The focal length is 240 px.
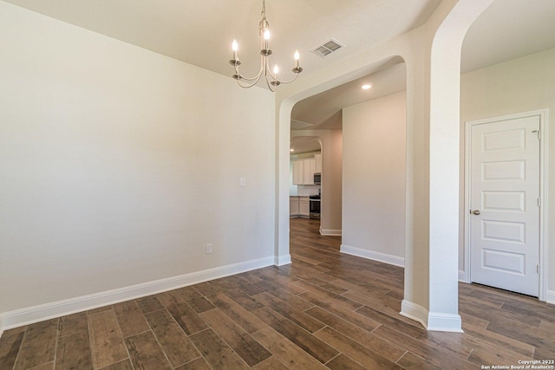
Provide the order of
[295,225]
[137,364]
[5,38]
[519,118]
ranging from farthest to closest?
[295,225], [519,118], [5,38], [137,364]

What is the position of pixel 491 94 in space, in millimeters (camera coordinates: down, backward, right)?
(-1147, -3000, 2693)

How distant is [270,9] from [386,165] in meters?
3.02

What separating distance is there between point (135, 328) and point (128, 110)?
2140 millimetres

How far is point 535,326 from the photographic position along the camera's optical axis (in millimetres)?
2125

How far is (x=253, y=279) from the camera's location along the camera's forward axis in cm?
316

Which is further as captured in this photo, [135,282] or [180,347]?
[135,282]

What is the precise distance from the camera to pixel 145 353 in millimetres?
1756

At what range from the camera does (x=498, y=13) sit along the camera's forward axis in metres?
2.02

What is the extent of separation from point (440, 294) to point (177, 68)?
142 inches

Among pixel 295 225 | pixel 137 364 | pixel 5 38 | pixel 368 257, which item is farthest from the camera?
pixel 295 225

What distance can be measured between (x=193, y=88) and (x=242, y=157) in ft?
3.54

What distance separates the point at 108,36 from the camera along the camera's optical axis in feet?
8.01

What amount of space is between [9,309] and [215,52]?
309 cm

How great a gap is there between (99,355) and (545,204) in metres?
4.51

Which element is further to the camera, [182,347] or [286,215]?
[286,215]

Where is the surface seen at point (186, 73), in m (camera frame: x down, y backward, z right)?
(-1.38, -2.95, -1.13)

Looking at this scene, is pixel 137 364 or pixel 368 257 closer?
pixel 137 364

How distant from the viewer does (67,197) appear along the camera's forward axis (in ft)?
7.39

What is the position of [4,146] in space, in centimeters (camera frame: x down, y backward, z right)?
(-32, -201, -230)

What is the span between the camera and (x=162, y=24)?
2.24 m

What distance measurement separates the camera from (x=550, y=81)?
103 inches

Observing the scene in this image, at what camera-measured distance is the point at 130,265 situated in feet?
8.46
